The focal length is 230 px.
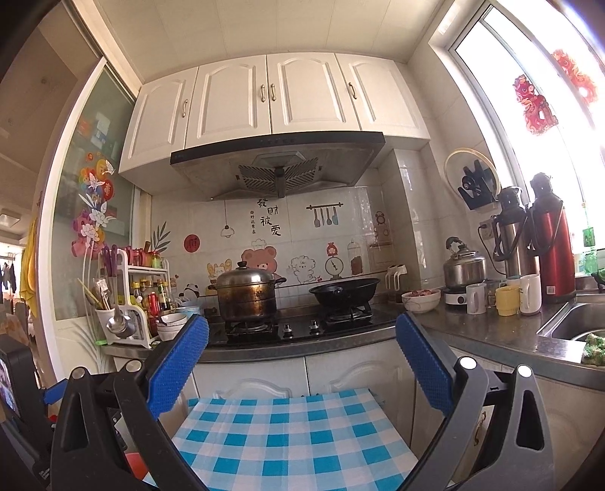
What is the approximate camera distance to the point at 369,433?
0.44 m

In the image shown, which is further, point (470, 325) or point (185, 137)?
point (185, 137)

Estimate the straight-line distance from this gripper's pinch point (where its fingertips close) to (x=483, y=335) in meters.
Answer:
0.57

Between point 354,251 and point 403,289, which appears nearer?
point 403,289

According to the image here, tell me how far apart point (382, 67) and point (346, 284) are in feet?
4.38

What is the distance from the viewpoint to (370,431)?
1.463 ft

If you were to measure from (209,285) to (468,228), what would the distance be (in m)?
1.43

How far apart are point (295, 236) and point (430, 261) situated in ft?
2.44

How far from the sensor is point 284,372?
70.9 cm

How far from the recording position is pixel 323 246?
51.27 inches

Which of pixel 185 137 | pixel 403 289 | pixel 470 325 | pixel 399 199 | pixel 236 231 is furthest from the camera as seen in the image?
pixel 236 231

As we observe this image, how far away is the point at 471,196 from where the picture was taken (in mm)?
860

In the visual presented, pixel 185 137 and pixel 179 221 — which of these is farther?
pixel 179 221

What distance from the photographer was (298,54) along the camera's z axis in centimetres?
100.5

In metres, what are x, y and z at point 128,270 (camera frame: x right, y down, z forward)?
(-0.703, 0.084, 0.734)

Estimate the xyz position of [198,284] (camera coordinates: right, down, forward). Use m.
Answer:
(-0.602, 0.196, 1.226)

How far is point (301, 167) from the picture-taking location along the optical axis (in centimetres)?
103.2

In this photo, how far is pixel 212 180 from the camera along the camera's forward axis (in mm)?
1058

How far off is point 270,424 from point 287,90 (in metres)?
1.38

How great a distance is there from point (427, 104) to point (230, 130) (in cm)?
113.9

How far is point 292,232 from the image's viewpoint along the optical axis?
129.8 centimetres

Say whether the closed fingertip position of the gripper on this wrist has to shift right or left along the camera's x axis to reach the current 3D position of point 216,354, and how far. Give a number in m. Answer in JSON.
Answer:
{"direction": "left", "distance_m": 0.289}

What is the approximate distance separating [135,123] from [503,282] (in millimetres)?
1858

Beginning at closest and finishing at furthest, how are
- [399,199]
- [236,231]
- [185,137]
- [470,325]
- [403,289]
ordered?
[470,325], [185,137], [403,289], [399,199], [236,231]

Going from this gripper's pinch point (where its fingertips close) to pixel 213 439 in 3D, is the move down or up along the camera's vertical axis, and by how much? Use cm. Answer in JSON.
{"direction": "down", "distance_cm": 47.3}

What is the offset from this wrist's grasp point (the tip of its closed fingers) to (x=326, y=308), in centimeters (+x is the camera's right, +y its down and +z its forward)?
(9.7, 21.8, 86.8)

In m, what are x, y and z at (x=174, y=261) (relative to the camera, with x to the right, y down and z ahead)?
(-0.768, 0.067, 1.228)
